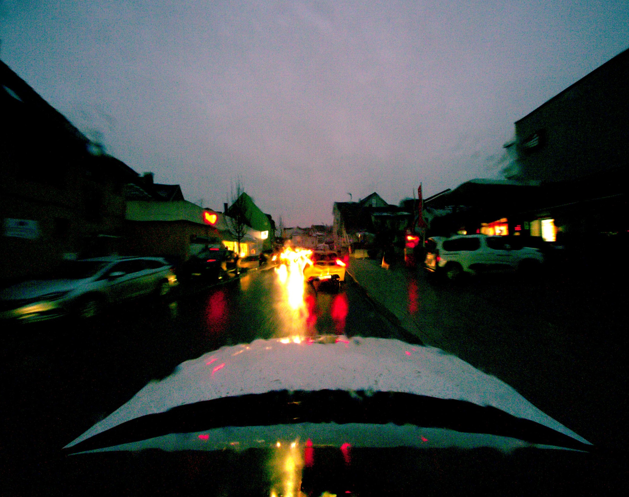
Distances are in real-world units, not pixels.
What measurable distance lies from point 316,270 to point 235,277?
644 centimetres

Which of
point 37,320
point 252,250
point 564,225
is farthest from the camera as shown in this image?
point 252,250

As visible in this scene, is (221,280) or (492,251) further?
(221,280)

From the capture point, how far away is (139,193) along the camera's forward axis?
19618 millimetres

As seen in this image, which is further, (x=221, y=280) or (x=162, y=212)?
(x=162, y=212)

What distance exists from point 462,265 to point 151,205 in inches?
736

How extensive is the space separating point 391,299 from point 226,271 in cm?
973

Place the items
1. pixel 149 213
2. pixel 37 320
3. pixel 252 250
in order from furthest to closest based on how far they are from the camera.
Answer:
pixel 252 250, pixel 149 213, pixel 37 320

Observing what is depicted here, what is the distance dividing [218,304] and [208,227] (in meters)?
15.1

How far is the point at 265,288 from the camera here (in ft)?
30.1

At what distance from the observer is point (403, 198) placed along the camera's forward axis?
62372 mm

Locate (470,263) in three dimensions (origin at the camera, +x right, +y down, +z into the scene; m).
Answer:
(6.03, 0.63, 9.37)

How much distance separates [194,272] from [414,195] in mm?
20849

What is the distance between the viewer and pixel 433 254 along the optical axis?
9885 mm

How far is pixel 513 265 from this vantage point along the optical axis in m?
9.17

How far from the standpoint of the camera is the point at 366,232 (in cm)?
4196

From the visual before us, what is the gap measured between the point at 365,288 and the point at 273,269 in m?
17.7

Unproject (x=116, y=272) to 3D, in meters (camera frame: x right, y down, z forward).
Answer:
(-5.42, 0.66, 6.31)

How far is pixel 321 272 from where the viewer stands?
8.89m

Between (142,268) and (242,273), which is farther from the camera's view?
(242,273)

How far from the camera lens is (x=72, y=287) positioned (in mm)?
5320

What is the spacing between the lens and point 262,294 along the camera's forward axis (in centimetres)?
765

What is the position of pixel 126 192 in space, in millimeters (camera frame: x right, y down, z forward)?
(-13219, -3716, 16176)
